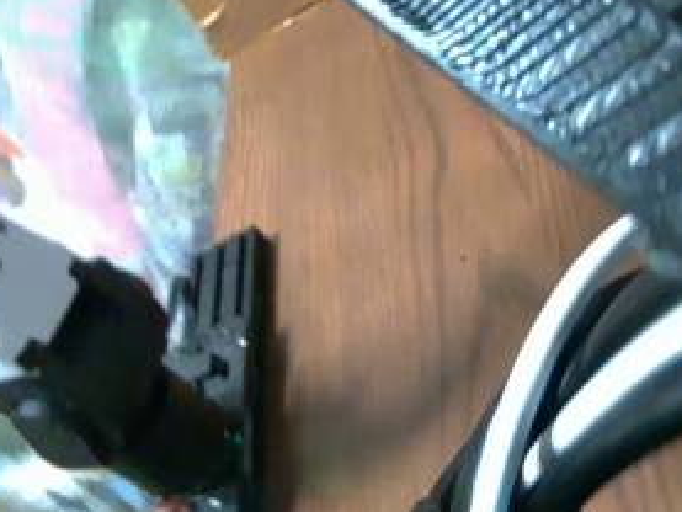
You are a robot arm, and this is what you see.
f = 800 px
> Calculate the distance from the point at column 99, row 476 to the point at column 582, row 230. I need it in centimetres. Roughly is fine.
Somewhere around 30 centimetres.
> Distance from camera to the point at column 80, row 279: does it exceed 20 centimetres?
yes
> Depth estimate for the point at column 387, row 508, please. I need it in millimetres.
Somewhere near 425 millimetres.
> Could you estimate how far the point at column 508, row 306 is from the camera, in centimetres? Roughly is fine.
Estimated at 47 centimetres.
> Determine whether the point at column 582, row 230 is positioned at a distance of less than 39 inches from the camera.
yes
